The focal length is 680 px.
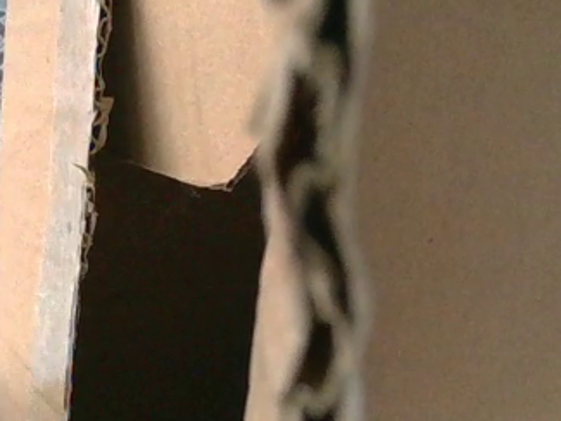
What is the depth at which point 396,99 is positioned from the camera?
0.099 metres

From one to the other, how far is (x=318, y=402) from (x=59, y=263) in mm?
102

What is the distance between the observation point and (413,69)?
0.100 m

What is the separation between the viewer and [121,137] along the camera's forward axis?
0.128 meters

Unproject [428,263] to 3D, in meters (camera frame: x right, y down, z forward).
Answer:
(0.023, 0.008, 0.109)

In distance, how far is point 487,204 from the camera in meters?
0.114

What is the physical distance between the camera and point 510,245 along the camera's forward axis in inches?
4.72

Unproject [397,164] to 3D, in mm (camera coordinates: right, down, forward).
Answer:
(17, -7, 101)

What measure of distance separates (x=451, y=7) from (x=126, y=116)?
60 mm

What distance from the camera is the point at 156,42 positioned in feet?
0.383

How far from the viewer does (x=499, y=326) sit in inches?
4.81

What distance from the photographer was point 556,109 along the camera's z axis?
4.75 inches

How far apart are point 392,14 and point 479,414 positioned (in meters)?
0.073

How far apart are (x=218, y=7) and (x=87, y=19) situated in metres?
0.038

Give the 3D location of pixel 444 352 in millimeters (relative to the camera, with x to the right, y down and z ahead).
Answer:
(27, 24, 115)

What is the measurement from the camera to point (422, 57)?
10.0 centimetres
